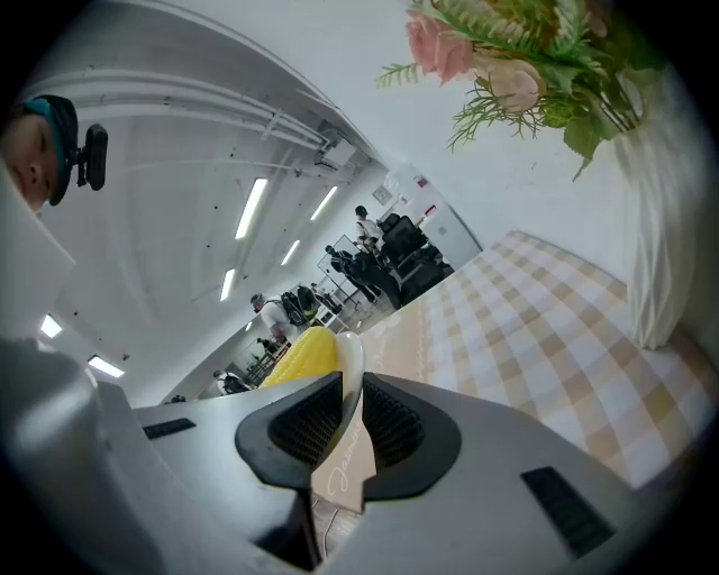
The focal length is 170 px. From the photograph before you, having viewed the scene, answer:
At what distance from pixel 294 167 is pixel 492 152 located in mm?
2961

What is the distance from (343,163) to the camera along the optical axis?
9.212ft

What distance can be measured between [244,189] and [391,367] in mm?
3039

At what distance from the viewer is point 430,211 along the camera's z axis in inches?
46.72

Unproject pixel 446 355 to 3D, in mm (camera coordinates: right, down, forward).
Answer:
(177, 138, 301)

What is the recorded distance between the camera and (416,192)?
115.7 centimetres

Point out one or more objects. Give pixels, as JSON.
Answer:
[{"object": "corn cob", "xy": [301, 356]}]

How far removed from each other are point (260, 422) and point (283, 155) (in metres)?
3.134

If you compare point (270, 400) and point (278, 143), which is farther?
point (278, 143)

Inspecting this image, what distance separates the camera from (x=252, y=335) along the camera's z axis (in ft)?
12.879

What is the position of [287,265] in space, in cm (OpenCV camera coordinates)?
(-186.8, -54.2, 430.1)

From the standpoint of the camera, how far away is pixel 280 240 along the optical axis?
407.8cm

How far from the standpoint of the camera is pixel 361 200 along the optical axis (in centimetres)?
401.5

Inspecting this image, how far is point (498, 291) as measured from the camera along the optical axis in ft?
0.992

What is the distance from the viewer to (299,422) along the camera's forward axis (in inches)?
2.41

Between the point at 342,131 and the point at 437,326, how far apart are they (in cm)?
349.9

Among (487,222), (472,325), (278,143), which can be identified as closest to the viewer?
(472,325)

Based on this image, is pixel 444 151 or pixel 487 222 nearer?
pixel 444 151
